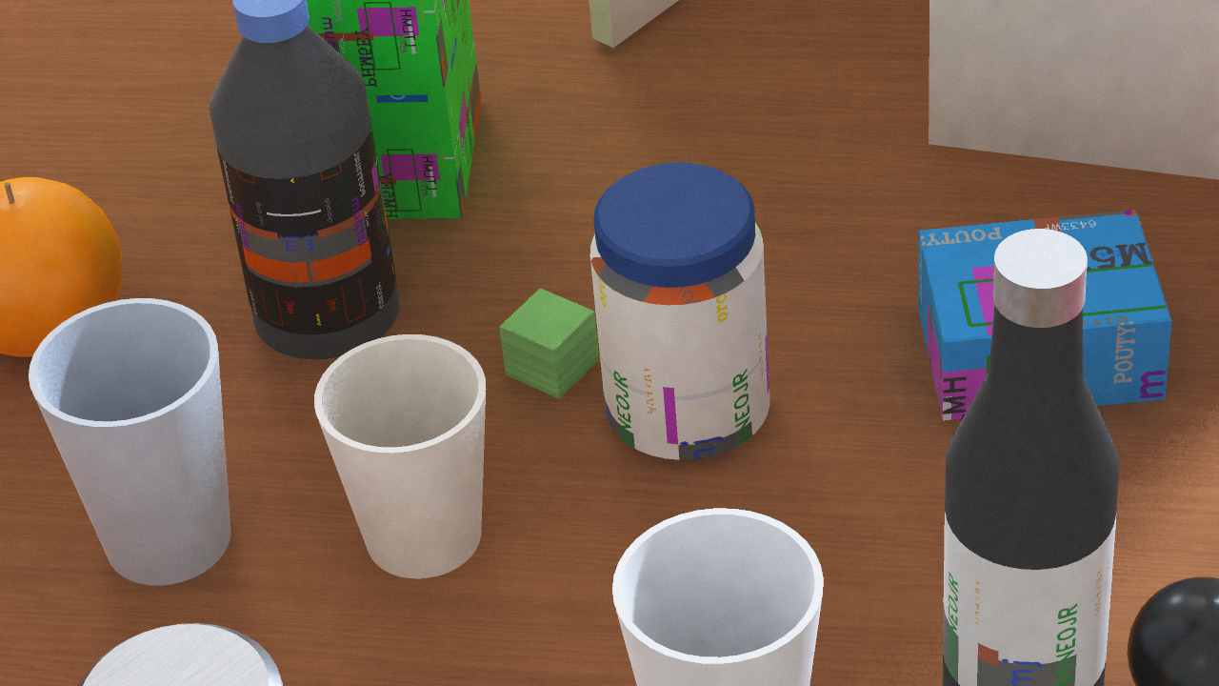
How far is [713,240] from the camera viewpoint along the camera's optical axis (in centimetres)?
111.8

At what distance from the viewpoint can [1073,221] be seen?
1.213 m

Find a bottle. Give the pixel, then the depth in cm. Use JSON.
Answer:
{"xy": [1030, 488], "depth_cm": 95.2}

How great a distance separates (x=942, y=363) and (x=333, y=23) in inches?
12.17

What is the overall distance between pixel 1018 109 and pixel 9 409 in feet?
1.572

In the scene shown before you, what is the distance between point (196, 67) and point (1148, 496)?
54.6 centimetres

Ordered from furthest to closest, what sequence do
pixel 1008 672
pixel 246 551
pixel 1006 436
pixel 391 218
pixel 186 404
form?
pixel 391 218
pixel 246 551
pixel 186 404
pixel 1008 672
pixel 1006 436

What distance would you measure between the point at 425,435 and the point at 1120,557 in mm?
287

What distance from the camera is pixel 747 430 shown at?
3.878 ft

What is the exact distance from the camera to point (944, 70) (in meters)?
1.303

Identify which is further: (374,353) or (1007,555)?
(374,353)

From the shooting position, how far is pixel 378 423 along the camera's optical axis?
3.780 ft

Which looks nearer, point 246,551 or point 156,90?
point 246,551

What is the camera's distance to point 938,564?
113.3cm

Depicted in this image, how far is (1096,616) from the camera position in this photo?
100.3 centimetres

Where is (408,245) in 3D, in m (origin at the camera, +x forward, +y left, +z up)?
(1.306, 0.094, 0.045)

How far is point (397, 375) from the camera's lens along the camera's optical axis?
114.4cm

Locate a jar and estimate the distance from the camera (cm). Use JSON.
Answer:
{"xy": [681, 311], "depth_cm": 112.4}

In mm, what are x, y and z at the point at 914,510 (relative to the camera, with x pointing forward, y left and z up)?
(1157, -126, -69)
